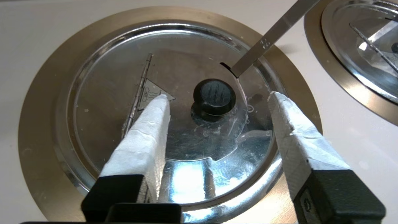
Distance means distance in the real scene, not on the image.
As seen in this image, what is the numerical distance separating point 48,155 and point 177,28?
20.3 cm

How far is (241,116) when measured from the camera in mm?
231

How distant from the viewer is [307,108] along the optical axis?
9.75 inches

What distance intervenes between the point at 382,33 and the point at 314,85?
0.186 metres

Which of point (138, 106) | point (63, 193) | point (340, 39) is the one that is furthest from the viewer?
point (340, 39)

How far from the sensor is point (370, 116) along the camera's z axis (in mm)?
259

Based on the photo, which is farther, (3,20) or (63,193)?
(3,20)

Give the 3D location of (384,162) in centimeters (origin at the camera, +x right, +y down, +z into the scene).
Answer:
(20.1, 5.5, 23.0)

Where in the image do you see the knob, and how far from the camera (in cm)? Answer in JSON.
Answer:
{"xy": [214, 96], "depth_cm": 21.5}

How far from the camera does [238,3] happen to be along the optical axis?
334 millimetres

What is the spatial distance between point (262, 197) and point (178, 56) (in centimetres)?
17.8

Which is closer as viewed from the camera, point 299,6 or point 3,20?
point 299,6

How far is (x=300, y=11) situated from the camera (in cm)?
19.8

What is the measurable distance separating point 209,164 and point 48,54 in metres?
0.214

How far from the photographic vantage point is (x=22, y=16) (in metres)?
0.265

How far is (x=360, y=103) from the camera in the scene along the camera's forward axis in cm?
26.6

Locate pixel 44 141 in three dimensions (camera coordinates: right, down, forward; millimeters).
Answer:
(-135, 26, 188)

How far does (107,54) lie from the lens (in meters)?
0.248
